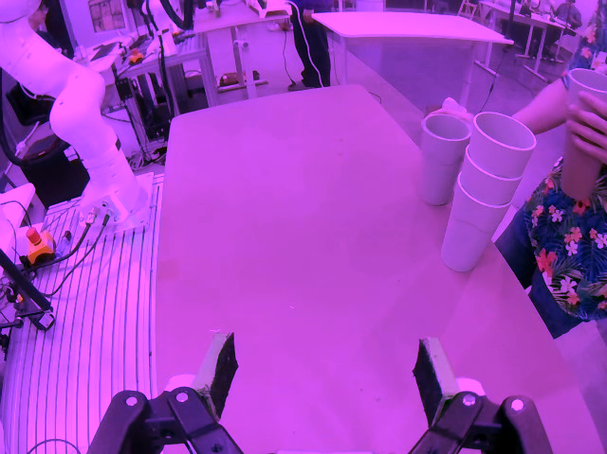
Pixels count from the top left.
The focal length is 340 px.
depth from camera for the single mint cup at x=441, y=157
0.54 m.
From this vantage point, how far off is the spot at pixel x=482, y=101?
2.77 m.
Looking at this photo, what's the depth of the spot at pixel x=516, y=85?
3.13 m.
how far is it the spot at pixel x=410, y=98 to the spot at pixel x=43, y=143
3.14 m.
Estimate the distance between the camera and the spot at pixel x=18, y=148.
3.49 m.
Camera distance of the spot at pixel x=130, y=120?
2.33 m.
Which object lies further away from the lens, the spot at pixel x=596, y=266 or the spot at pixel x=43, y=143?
The spot at pixel x=43, y=143.
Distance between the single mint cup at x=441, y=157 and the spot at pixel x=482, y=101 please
2.92 m.
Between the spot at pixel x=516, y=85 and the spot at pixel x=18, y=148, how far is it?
6.58 m.
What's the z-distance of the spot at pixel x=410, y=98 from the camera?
2.87 m.
